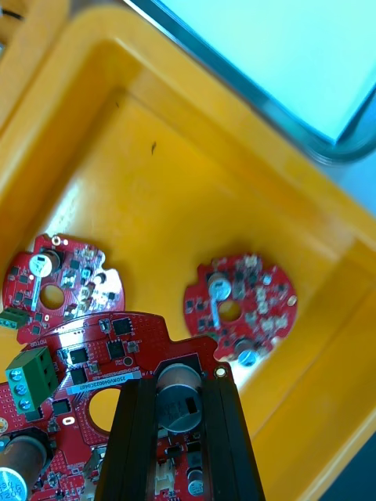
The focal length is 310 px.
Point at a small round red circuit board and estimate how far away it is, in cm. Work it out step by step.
Pixel: (242, 305)
Opposite edges: (199, 266), (274, 338)
Size in the image = sqrt((274 - 199)**2 + (338 - 266)**2) = 104 px
True size ~ 8.7 cm
Distance = focal length * true size / size in the image = 310 * 8.7 / 104 = 25.9 cm
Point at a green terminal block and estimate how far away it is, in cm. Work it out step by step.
Pixel: (16, 318)
Opposite edges: (11, 328), (16, 309)
Size in the image = sqrt((16 - 11)**2 + (328 - 309)**2) = 20 px
True size ~ 1.4 cm
Distance = focal length * true size / size in the image = 310 * 1.4 / 20 = 21.7 cm
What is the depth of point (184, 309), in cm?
24.7
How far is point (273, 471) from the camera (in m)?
0.252
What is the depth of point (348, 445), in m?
0.220
